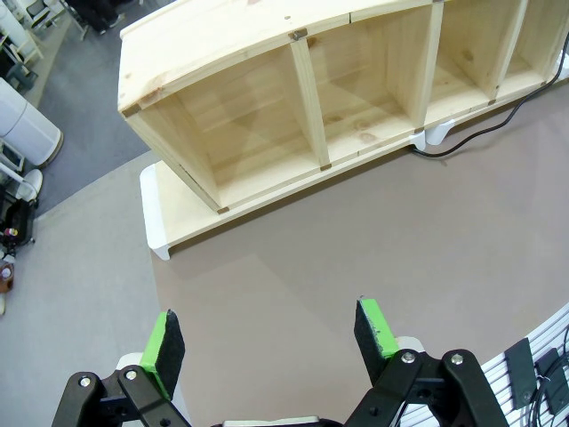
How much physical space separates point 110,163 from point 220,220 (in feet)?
4.419

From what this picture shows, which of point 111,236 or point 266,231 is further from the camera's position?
point 111,236

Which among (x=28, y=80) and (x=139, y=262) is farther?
(x=28, y=80)

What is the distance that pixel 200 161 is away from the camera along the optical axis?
1.676 feet

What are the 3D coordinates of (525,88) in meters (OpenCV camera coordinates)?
(0.517, -0.277, 0.510)

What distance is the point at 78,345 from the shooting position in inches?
46.33

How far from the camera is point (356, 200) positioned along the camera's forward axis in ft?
1.871

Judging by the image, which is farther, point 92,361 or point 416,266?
point 92,361

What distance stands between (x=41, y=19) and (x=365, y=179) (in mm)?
5060

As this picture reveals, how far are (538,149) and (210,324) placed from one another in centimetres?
74.9

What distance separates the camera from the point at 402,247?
520 mm

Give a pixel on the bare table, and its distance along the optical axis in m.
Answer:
(373, 267), 0.518 m

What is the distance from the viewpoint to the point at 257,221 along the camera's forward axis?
0.596m

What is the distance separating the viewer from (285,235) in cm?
57.4

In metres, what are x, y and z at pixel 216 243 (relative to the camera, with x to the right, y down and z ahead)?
(-0.128, 0.047, 0.599)

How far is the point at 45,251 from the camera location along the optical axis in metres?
1.436

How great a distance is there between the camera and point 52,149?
5.624 feet

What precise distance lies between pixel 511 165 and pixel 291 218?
45.7 centimetres
